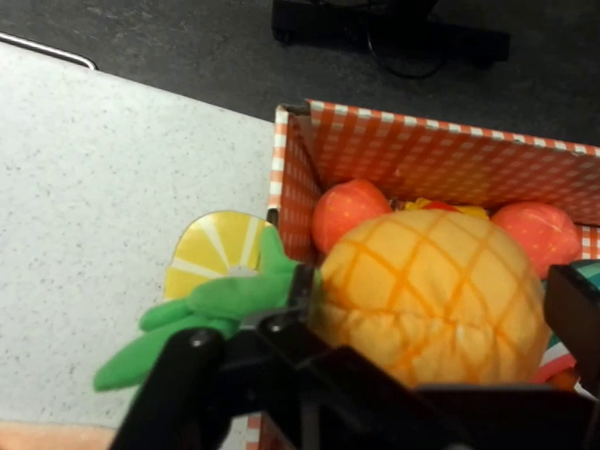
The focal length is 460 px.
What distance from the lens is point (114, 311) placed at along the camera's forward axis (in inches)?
11.42

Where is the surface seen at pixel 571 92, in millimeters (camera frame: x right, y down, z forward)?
(775, -378, 1251)

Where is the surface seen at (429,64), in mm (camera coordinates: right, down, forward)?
(351, -435, 1214)

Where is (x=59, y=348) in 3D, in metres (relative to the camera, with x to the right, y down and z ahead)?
(-0.143, 0.074, 0.287)

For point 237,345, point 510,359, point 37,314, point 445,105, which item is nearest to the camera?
point 237,345

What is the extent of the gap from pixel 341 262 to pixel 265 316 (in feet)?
0.19

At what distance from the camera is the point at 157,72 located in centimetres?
116.9

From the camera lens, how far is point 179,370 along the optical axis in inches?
4.03

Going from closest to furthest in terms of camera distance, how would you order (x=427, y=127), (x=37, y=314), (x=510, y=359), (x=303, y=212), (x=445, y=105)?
(x=510, y=359) < (x=427, y=127) < (x=303, y=212) < (x=37, y=314) < (x=445, y=105)

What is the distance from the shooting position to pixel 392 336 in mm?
146

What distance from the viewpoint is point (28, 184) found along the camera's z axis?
29.0cm

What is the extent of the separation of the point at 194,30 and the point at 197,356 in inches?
47.76

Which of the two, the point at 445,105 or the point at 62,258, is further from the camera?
the point at 445,105

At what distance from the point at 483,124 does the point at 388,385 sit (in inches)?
50.09

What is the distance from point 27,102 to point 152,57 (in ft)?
3.16

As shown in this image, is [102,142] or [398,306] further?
[102,142]

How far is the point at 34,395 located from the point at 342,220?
0.21 m

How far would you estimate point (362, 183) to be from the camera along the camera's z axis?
0.26 metres

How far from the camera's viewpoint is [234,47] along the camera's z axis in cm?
118.2

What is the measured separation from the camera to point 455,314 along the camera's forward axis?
14.8 centimetres

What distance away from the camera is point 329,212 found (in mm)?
246

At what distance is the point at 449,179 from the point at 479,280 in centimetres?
10.9

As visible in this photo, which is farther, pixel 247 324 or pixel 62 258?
pixel 62 258
